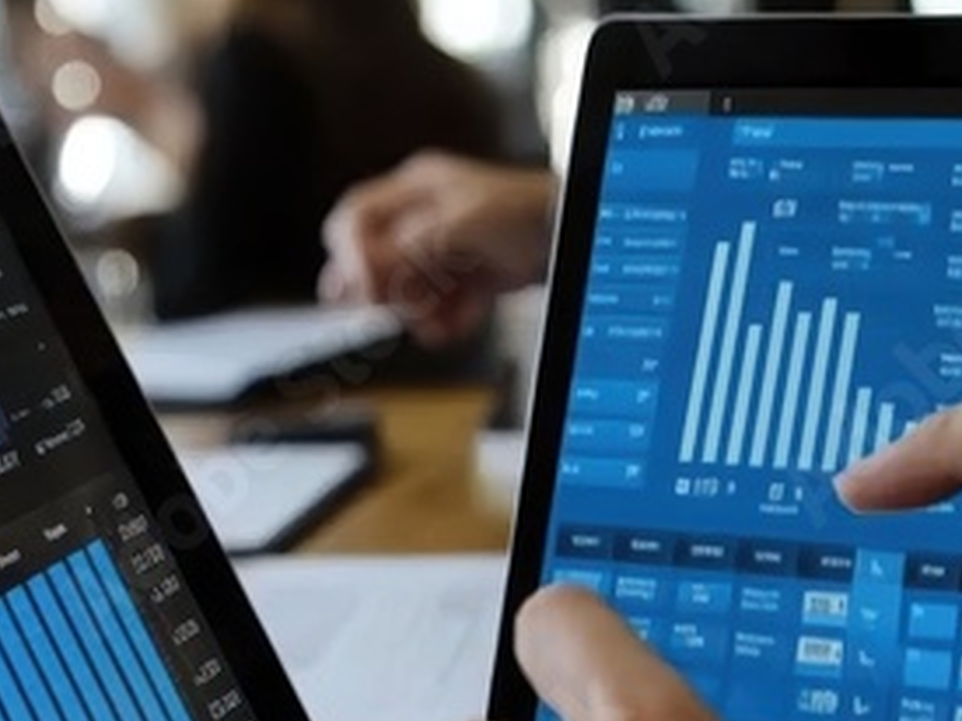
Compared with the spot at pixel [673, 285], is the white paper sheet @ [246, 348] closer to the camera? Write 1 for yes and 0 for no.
0
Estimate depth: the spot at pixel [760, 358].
1.38 metres.
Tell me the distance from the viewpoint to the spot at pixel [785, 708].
1.34 metres.
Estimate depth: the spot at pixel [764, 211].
1.39 metres.
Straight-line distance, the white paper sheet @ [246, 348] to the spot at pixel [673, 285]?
0.85 metres.
